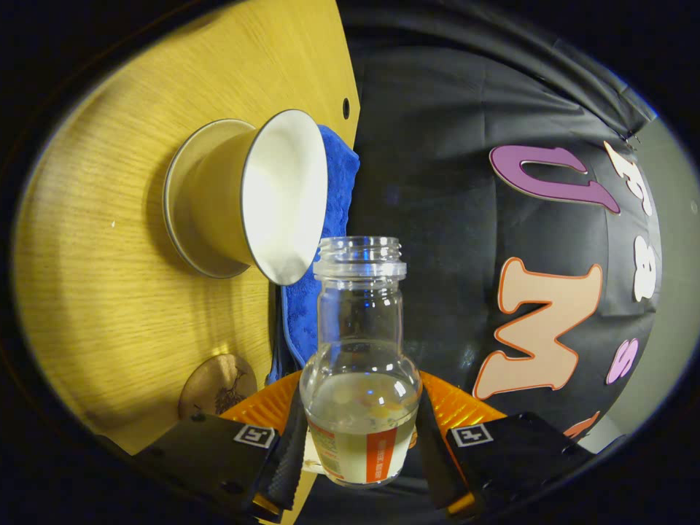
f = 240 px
Query: From the camera, how far is the spot at pixel (562, 259)?
Result: 0.362 meters from the camera.
Query: From the camera, how far is the spot at pixel (442, 242)?
Result: 0.476 meters from the camera.
Query: From the camera, how far is the spot at pixel (523, 209)?
Result: 0.402 meters from the camera.
Query: From the camera, how far is the spot at pixel (491, 264)?
Result: 0.440 meters from the camera.
Query: From the camera, how far is the spot at pixel (376, 338)?
Result: 0.099 meters from the camera.
Query: From the camera, how far is the spot at pixel (535, 304)?
Result: 0.375 meters from the camera.
Query: Camera distance of the spot at pixel (448, 430)?
Result: Approximately 0.063 meters.
Query: distance from the spot at pixel (442, 242) to the spot at pixel (523, 209)?
Result: Somewhere around 0.216 meters.
